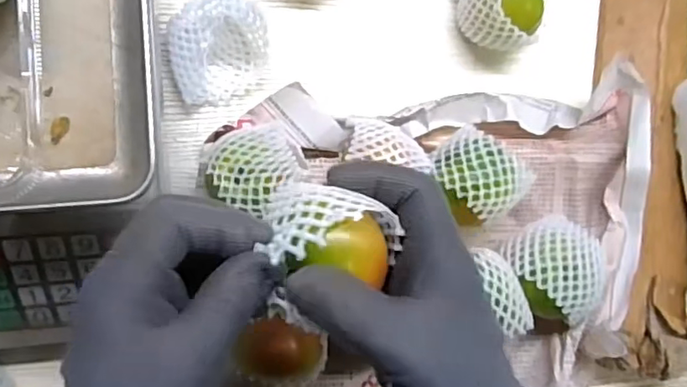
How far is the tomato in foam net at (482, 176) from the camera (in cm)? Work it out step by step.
Endpoints: (452, 134), (508, 212)
Physical size ≈ 6.5 cm
Size in the image = √((508 - 452)² + (212 - 134)²) = 96 px
Focal length ≈ 570 px
Depth = focal length × physical size / size in the image = 570 × 6.5 / 96 = 38.6 cm
